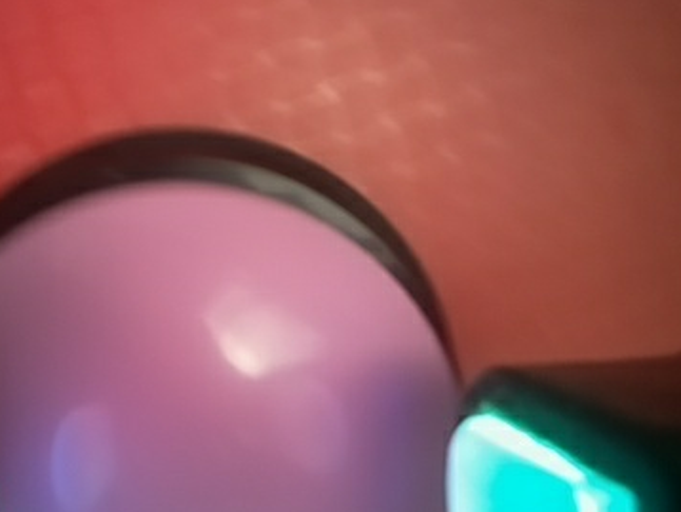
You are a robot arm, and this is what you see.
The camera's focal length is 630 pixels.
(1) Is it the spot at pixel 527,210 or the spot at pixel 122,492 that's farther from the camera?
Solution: The spot at pixel 527,210.
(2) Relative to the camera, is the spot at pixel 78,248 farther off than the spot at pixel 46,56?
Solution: No.
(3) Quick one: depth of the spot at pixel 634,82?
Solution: 11.8 cm.
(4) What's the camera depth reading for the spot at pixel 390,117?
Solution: 10.7 cm.
